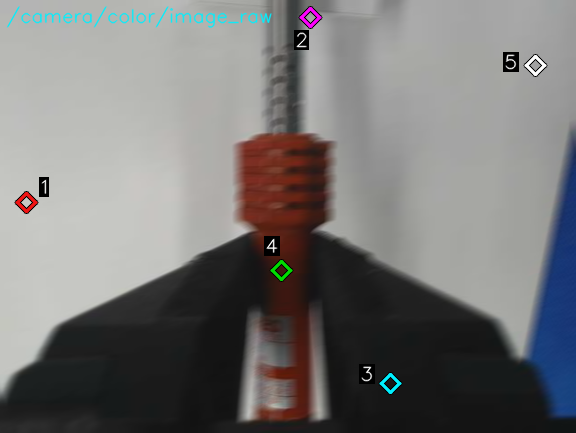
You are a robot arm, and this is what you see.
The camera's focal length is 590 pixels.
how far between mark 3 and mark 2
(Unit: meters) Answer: 0.155 m
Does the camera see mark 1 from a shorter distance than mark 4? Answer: no
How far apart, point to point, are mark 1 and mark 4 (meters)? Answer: 0.111 m
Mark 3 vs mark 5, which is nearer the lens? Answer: mark 3
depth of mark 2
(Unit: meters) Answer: 0.192 m
